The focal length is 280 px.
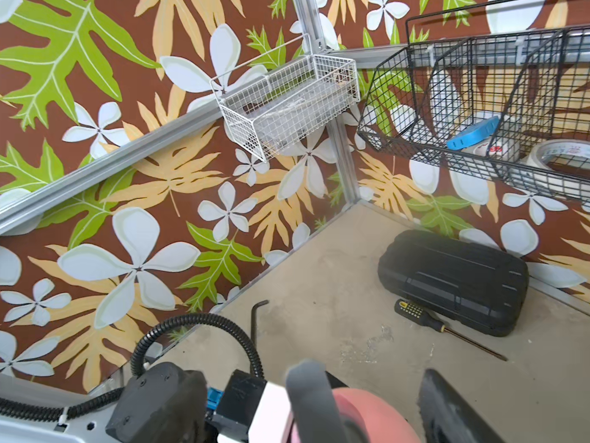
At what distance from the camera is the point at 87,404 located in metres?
0.267

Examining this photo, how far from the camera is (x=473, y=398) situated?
41.9 cm

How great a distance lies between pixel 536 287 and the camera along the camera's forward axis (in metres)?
0.516

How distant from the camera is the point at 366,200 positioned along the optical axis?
0.878m

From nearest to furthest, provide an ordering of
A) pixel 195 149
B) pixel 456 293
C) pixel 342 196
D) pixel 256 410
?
pixel 256 410 < pixel 456 293 < pixel 195 149 < pixel 342 196

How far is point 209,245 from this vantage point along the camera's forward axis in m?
0.739

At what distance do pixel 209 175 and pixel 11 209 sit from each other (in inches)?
13.21

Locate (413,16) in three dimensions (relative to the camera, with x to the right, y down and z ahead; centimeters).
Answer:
(18.7, -30.1, 44.0)

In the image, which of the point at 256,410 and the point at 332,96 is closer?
the point at 256,410

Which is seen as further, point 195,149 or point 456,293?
point 195,149

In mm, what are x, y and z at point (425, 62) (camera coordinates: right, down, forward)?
(217, -244, 459)

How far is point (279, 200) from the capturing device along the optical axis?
80.8cm

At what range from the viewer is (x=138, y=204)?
24.40 inches

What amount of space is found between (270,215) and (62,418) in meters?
0.593

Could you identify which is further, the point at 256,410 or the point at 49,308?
the point at 49,308

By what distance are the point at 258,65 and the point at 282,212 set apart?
353 millimetres

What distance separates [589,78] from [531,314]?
0.351 metres

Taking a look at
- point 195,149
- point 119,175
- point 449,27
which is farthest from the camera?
point 195,149

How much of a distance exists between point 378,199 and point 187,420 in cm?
82.8

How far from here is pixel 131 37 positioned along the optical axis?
0.524 metres

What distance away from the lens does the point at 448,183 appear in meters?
0.598

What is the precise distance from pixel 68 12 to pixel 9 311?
50.6cm

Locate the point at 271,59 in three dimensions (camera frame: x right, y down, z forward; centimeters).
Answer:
(-5.2, -34.7, 66.2)
